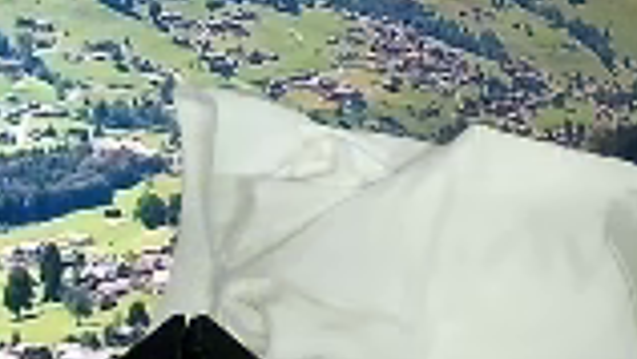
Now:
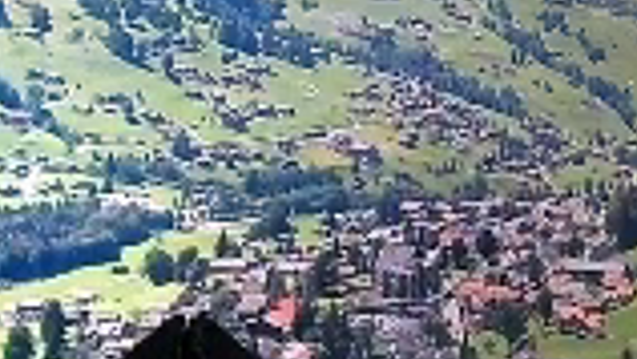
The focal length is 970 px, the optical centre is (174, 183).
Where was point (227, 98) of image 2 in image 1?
[214, 45]
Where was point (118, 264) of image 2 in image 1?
[111, 207]
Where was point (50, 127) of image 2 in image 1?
[42, 74]
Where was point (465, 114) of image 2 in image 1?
[447, 58]
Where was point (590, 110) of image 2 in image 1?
[570, 53]
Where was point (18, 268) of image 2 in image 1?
[14, 212]
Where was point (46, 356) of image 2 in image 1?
[45, 297]
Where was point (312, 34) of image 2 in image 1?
out of view
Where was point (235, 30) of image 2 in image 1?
out of view
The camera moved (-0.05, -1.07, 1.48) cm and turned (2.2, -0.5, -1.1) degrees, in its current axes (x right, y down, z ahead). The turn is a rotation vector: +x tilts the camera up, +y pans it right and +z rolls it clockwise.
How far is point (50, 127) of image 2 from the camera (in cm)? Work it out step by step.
Match in image 1: (42, 74)
Lens distortion: small
Corrected for the turn = (42, 74) rotated by (-2.2, 0.5, 1.1) degrees = (53, 109)
Disparity in y = 109 − 127 = -18 px
Pixels from centre = 109 − 183 = -74 px
Depth = (focal length × move down − pixels from centre × move ahead) ÷ disparity = (970 × (-1.07) − (-74) × 1.48) ÷ (-18) = (-1037.9 − (-109.52)) ÷ (-18) = -928.38 ÷ (-18) = 51.6 cm
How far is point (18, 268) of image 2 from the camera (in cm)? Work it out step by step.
Match in image 1: (14, 212)
Lens distortion: small
Corrected for the turn = (14, 212) rotated by (-2.2, 0.5, 1.1) degrees = (22, 246)
Disparity in y = 246 − 268 = -22 px
Pixels from centre = 246 − 183 = 63 px
Depth = (focal length × move down − pixels from centre × move ahead) ÷ disparity = (970 × (-1.07) − 63 × 1.48) ÷ (-22) = (-1037.9 − 93.24) ÷ (-22) = -1131.14 ÷ (-22) = 51.4 cm
